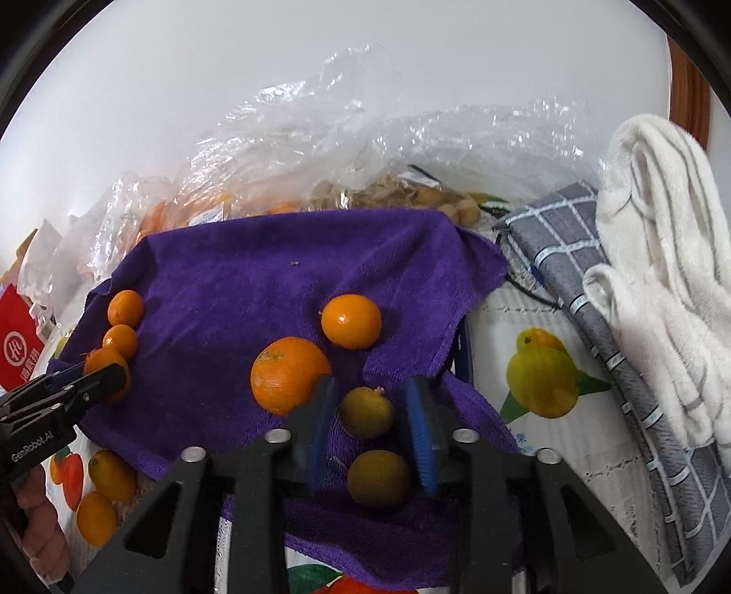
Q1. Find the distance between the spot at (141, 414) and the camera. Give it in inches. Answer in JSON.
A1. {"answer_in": 5.2}

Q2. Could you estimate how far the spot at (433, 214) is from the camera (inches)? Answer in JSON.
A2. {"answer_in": 7.7}

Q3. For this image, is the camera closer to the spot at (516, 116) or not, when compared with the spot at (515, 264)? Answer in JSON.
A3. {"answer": true}

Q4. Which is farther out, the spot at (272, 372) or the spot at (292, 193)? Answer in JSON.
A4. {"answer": "spot at (292, 193)"}

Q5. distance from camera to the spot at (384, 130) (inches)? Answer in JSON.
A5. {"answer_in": 7.5}

